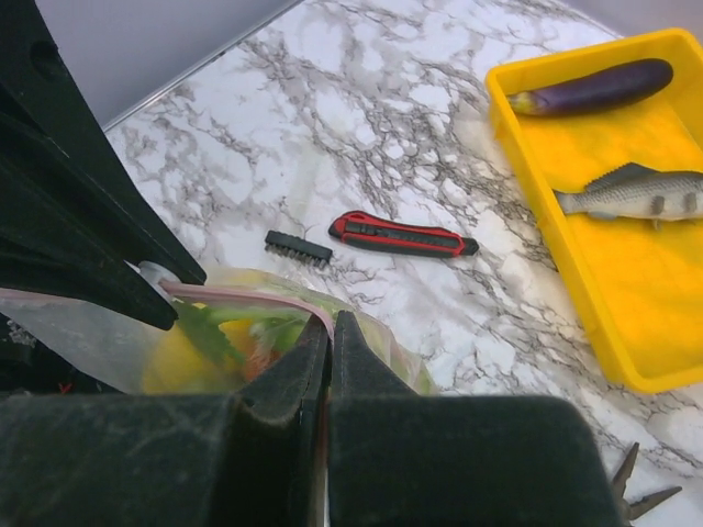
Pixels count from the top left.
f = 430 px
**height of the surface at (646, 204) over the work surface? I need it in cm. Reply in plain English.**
It's 3.5 cm up.

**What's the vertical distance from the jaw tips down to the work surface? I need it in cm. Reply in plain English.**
The tips are 29.3 cm up.

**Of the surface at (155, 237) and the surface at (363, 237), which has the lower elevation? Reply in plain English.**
The surface at (363, 237) is lower.

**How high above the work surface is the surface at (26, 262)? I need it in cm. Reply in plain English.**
It's 32.5 cm up.

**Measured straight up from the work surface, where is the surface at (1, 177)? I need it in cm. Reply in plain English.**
It's 36.2 cm up.

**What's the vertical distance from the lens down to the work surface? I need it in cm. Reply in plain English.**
The camera is at 43.8 cm.

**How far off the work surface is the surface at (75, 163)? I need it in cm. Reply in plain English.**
Its height is 35.1 cm.

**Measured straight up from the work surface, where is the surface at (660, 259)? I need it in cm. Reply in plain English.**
Its height is 0.0 cm.

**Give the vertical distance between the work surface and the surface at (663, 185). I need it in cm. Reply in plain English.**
Its height is 4.1 cm.

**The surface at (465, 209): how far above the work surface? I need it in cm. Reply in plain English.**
Its height is 0.0 cm.

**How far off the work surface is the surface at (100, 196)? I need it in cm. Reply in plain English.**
Its height is 34.2 cm.

